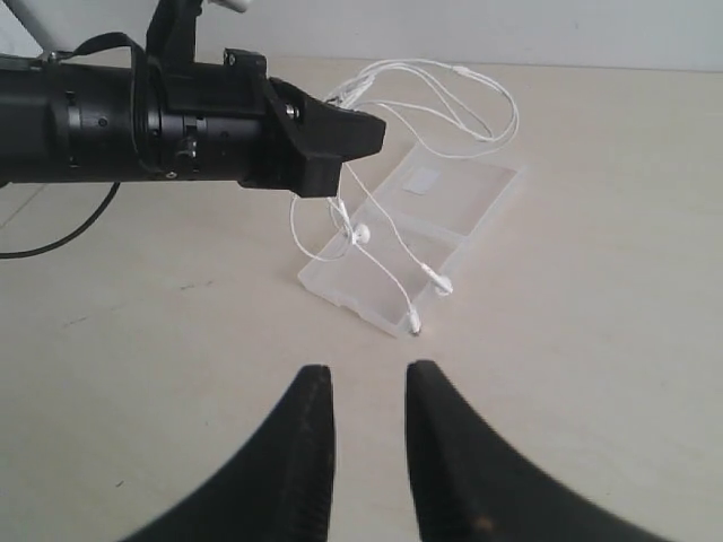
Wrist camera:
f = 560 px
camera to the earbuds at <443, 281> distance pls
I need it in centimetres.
43.8 cm.

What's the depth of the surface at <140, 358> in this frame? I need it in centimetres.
Roughly 49.4 cm.

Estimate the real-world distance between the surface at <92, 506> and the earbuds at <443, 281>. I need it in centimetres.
31.1 cm

